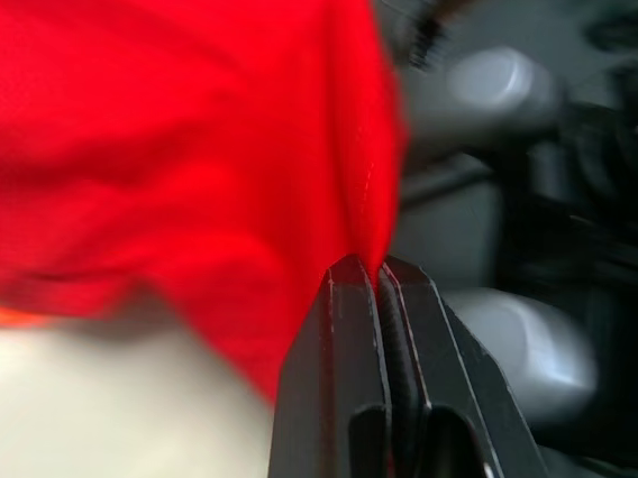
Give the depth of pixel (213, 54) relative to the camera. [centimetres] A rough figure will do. 15 centimeters
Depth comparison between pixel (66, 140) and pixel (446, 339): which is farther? pixel (66, 140)
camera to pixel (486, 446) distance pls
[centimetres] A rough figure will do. 5 centimeters
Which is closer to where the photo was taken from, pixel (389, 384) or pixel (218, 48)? pixel (389, 384)
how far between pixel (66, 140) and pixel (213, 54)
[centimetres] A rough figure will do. 6 centimeters
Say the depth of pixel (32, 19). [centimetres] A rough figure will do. 14 centimeters
